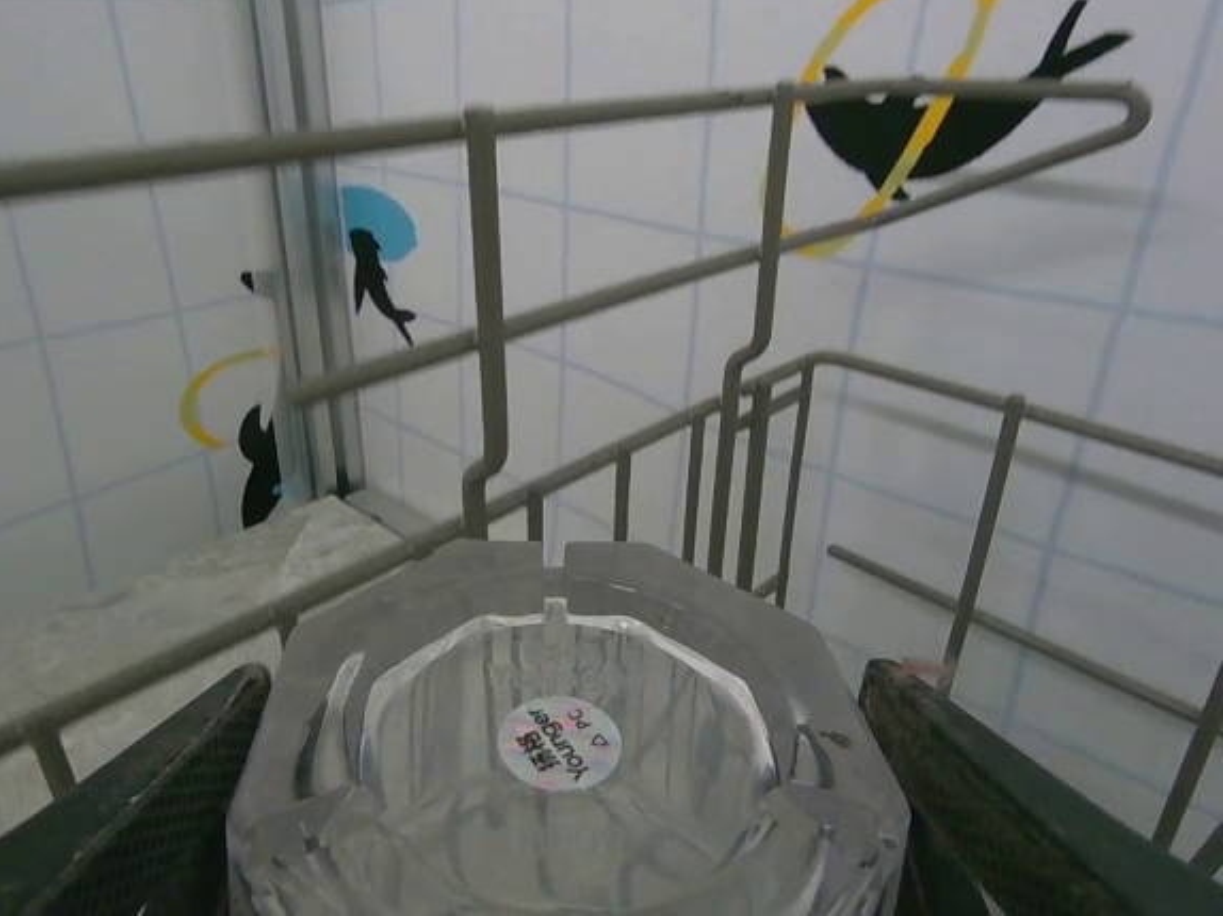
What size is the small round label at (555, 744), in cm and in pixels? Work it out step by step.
True size ≈ 1.3 cm
Opposite edges: (499, 744), (621, 744)
Size in pixels = 621 − 499 = 122 px
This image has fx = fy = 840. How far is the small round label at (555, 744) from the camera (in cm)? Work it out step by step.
Depth = focal length × true size ÷ size in pixels = 840 × 1.3 ÷ 122 = 9.0 cm
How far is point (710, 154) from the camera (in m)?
0.316
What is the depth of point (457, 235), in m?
0.431
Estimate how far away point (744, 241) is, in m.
0.316
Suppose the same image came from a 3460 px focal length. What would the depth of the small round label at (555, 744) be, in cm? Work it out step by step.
Depth = focal length × true size ÷ size in pixels = 3460 × 1.3 ÷ 122 = 36.9 cm
